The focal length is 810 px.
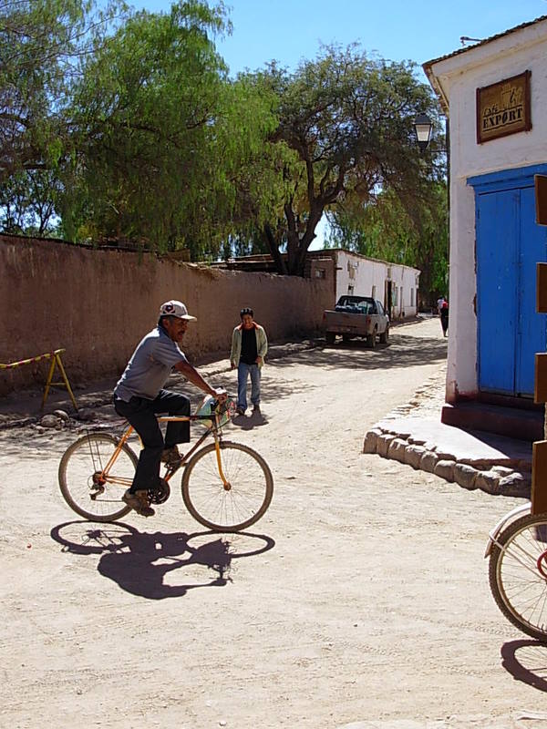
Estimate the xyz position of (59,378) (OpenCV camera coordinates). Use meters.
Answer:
(-3.76, 0.25, 14.21)

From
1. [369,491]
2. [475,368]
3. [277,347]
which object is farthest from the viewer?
[277,347]

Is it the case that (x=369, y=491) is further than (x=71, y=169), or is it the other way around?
(x=71, y=169)

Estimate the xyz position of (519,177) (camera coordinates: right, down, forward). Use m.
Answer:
(2.61, -1.99, 8.56)

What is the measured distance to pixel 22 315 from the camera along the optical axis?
13.3 meters

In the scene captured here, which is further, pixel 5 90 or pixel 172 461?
pixel 5 90

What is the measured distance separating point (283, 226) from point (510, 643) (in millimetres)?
27642

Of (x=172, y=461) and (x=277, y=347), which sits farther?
(x=277, y=347)

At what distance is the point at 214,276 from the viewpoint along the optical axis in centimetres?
2089

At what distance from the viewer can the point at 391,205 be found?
29094mm

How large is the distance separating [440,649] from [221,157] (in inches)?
525

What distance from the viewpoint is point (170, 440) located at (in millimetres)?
6035

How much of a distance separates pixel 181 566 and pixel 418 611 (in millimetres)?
1654

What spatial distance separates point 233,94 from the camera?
16188 mm

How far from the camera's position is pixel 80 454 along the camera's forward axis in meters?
6.32

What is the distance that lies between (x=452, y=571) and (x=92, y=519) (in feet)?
9.27

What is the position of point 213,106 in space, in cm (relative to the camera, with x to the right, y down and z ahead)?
(-115, -497, 1552)

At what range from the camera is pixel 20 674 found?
146 inches

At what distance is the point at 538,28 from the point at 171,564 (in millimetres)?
6284

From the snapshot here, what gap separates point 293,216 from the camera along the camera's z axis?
29.3 metres

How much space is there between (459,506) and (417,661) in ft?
10.6

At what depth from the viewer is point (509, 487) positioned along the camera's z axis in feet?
23.5

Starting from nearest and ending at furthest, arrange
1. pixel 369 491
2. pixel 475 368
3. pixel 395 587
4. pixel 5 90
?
pixel 395 587 < pixel 369 491 < pixel 475 368 < pixel 5 90
